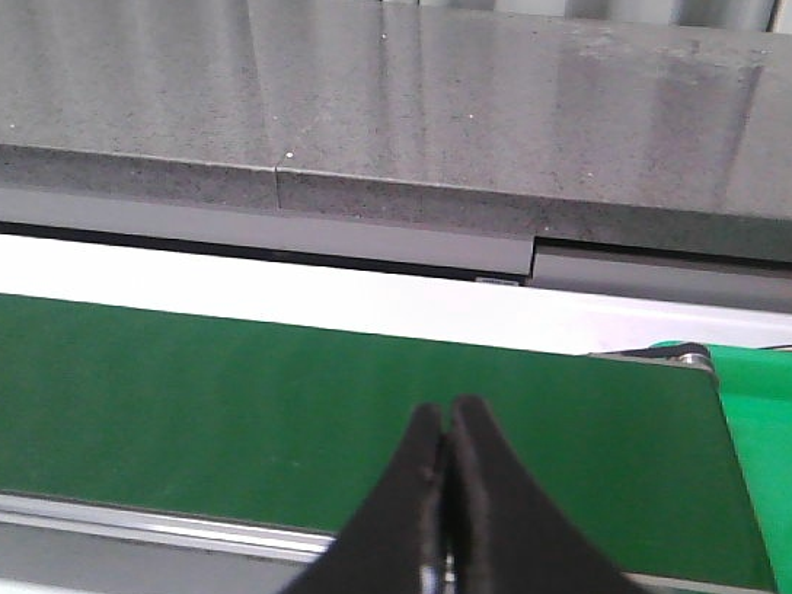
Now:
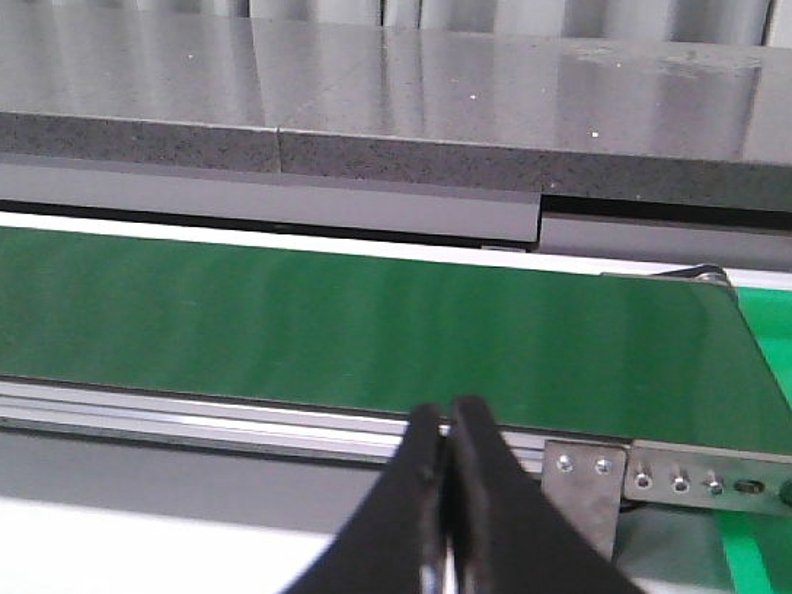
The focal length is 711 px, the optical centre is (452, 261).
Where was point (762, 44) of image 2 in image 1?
[768, 29]
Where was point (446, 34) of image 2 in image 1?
[446, 13]
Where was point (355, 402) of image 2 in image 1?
hidden
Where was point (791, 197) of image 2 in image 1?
[779, 247]
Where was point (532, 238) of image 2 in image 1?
[526, 271]
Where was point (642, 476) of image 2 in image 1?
out of view
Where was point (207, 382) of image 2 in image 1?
[216, 496]
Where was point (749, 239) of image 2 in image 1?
[736, 281]
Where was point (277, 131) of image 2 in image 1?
[275, 170]
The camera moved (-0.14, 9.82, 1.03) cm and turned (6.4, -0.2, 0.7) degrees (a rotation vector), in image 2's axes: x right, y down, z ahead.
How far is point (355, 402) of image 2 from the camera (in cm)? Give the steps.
In image 1: hidden, so can't triangulate
Depth by eye ≈ 31.0 cm
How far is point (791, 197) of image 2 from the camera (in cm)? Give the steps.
In image 1: (779, 247)
Lens distortion: small
With the camera's turn undone = (779, 247) rotated by (-6.4, 0.2, -0.7) degrees = (784, 323)
Shift in y = 323 - 197 = 126 px
Pixels from centre = 323 - 261 = 62 px
Depth = (focal length * move down - pixels from centre * move ahead) / shift = (711 * 9.82 - 62 * 1.03) / 126 = (6982.02 - 63.86) / 126 = 6918.16 / 126 = 54.9 cm
